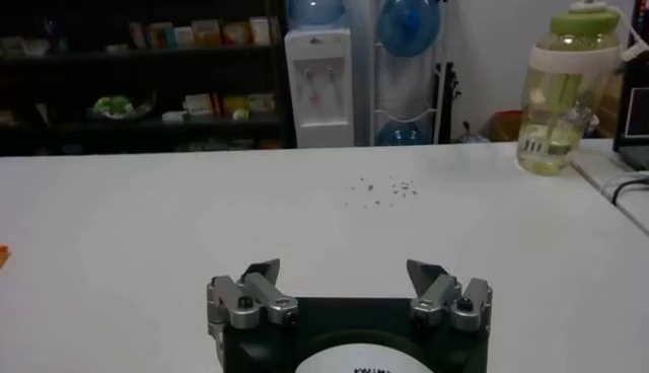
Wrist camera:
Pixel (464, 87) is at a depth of 192.2 cm.
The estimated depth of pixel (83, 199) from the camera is 58.2 cm.
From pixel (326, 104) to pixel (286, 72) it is 39.7 cm.
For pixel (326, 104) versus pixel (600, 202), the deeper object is pixel (326, 104).
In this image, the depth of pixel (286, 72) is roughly 189.1 cm.
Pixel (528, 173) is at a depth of 54.8 cm.
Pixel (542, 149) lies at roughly 52.1 cm from the camera.
